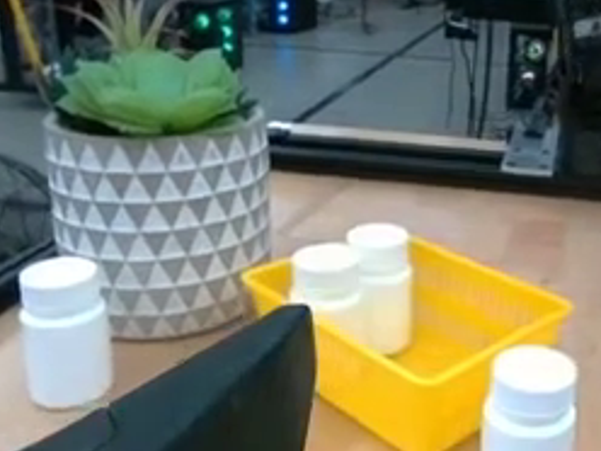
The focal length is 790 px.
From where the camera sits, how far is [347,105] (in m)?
3.215

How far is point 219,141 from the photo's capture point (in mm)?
474

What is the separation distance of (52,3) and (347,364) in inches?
153.72

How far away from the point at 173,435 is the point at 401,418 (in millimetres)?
311

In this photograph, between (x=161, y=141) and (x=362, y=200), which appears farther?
(x=362, y=200)

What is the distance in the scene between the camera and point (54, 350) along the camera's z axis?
0.432 meters

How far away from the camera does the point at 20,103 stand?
4.225 meters

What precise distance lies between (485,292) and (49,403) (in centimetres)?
23.6

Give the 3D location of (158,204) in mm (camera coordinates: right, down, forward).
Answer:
(-76, -12, 471)

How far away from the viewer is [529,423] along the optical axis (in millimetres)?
315

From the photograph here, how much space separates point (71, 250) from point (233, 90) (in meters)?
0.130

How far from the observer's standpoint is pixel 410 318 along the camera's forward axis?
47.0 cm

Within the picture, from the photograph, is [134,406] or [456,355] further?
[456,355]

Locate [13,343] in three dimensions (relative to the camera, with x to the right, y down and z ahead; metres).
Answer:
(-0.164, 0.069, 0.517)

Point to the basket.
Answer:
(437, 360)

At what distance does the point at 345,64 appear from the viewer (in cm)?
385.0

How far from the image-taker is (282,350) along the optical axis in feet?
0.316

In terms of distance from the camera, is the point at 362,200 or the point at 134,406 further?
the point at 362,200
